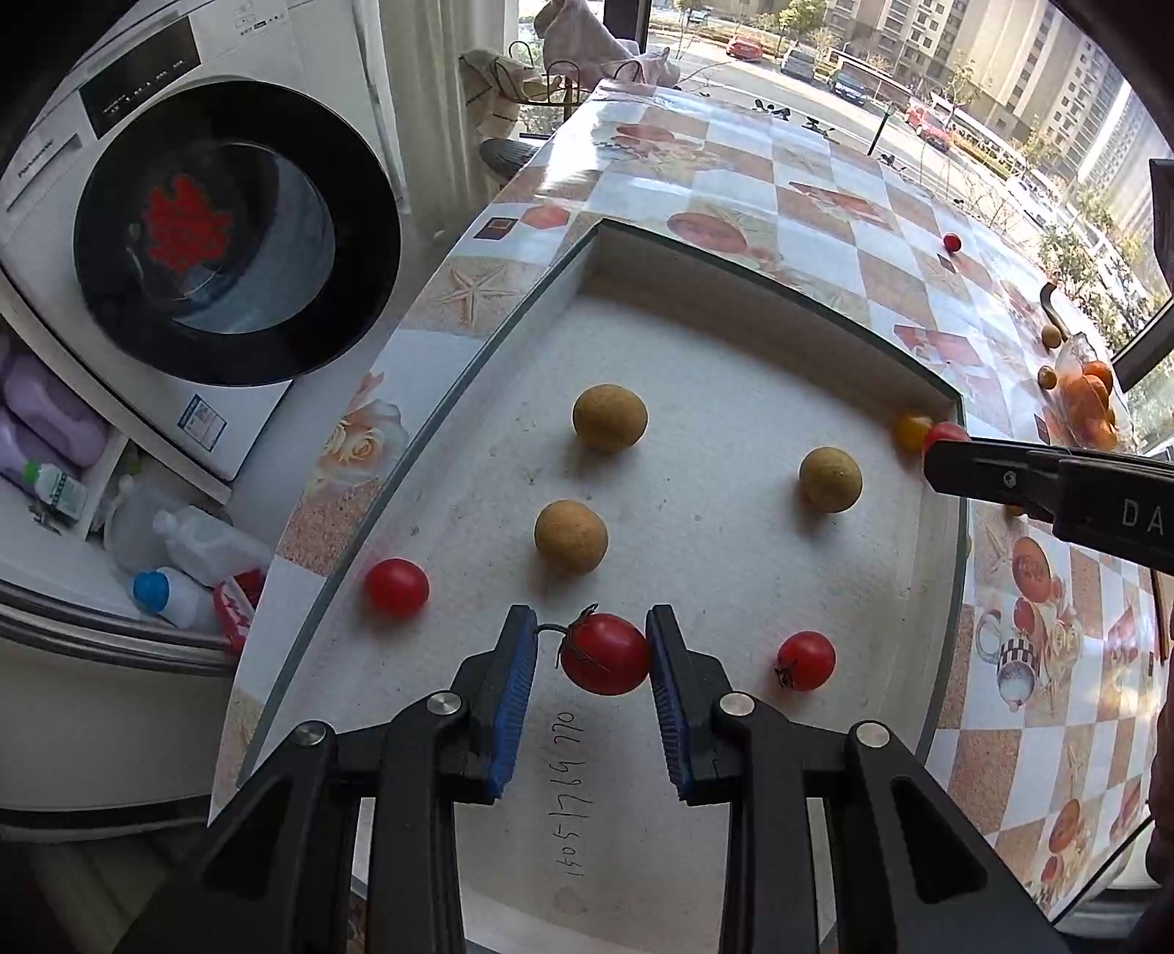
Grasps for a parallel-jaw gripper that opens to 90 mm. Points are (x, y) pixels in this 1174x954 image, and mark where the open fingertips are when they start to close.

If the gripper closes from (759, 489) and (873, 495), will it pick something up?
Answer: Yes

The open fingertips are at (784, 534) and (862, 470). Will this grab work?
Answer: Yes

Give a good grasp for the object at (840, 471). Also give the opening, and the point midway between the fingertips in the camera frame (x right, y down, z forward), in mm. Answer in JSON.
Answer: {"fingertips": [[783, 443], [855, 536]], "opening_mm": 50, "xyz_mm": [96, -5, 172]}

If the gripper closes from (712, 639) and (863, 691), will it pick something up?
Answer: Yes

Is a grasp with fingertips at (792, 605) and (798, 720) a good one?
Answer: Yes

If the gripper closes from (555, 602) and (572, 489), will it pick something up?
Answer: Yes

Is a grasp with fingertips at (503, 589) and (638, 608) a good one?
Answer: No

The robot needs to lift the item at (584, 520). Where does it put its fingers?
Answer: [[506, 542], [638, 547]]

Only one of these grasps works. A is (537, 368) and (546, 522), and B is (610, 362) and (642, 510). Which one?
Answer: B

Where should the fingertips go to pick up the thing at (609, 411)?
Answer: [[557, 462], [660, 408]]

